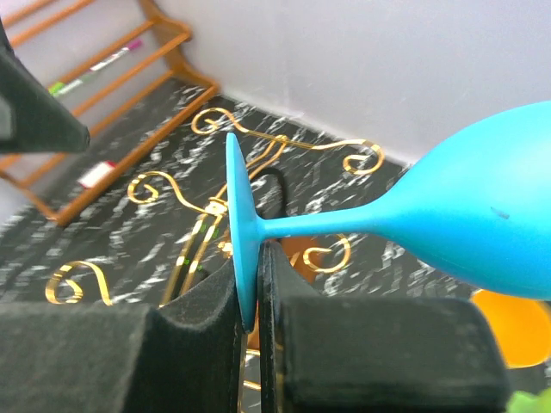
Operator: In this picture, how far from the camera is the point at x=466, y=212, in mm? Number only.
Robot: 113
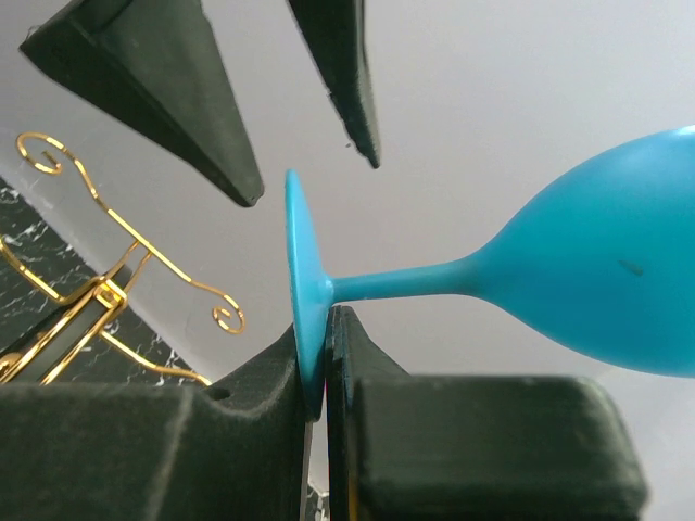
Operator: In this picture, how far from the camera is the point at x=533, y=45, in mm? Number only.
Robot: 563
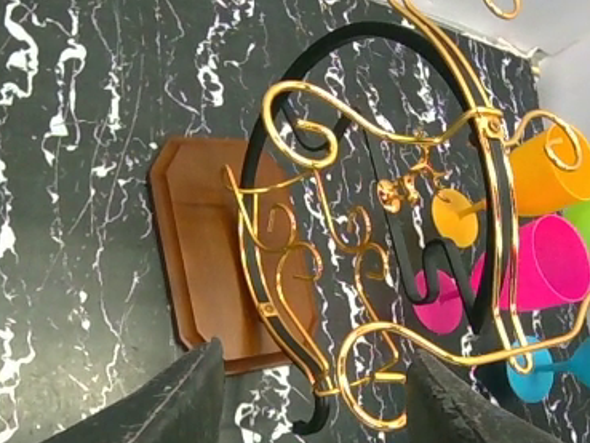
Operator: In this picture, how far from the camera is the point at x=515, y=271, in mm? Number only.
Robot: 337
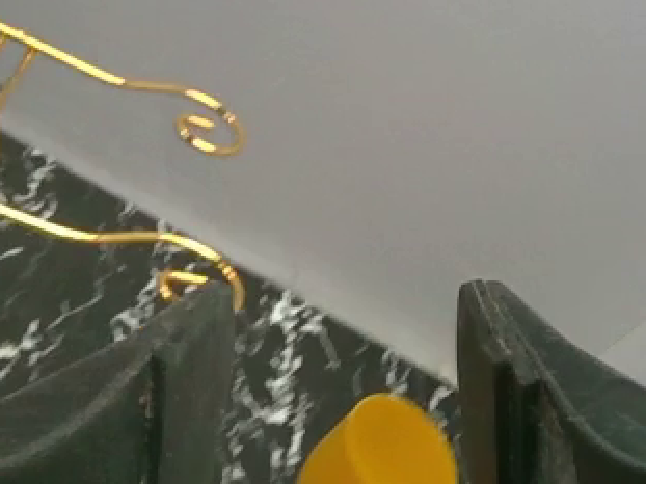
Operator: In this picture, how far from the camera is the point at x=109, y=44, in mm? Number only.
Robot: 705
